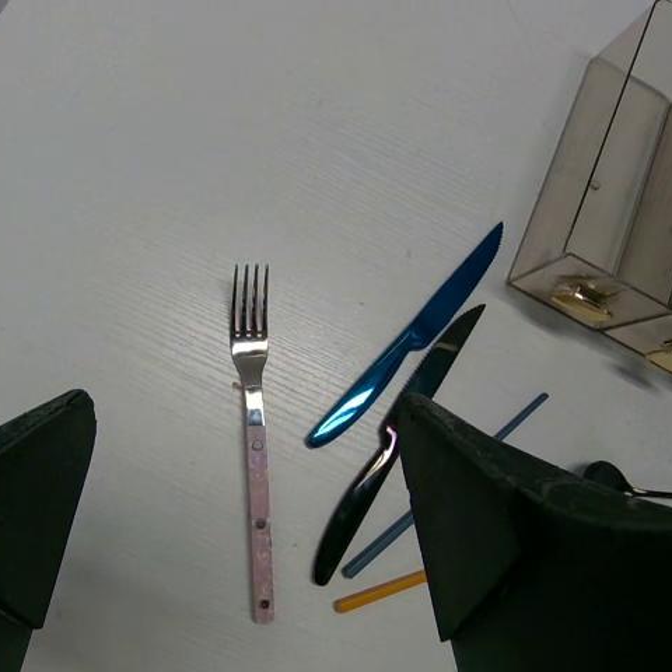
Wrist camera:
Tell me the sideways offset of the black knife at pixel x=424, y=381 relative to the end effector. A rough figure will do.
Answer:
Right 4 in.
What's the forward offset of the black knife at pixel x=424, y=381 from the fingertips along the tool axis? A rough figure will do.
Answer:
5 in.
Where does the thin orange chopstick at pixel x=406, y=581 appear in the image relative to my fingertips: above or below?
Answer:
Below.
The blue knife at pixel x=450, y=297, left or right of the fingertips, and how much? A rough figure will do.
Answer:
Right 5 in.
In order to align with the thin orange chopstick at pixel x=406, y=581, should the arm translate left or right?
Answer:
Right.
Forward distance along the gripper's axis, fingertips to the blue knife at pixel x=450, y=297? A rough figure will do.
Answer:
7 in.
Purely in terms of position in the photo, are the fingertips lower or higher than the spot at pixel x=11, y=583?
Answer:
Higher.
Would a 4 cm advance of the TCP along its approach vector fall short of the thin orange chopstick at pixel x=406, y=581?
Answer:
No.
